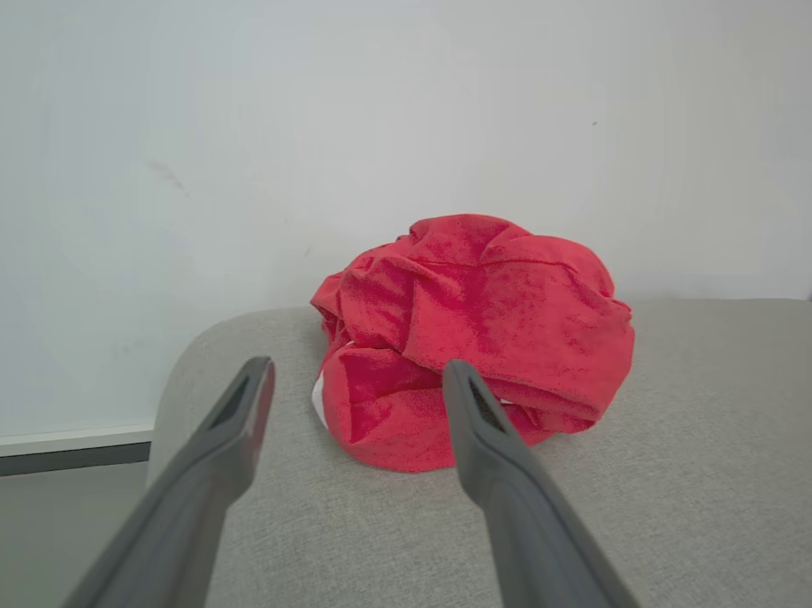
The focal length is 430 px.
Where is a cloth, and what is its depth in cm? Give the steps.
Pixel: (481, 292)
Endpoints: (320, 373), (612, 297)
Size in pixels = √((612 - 320)² + (373 - 297)²) = 302 px
Actual size ≈ 17.2 cm
Depth = focal length · actual size / size in pixels = 430 · 17.2 / 302 = 24.5 cm
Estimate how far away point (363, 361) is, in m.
0.264
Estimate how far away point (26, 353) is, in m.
0.521
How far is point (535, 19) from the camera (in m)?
0.464
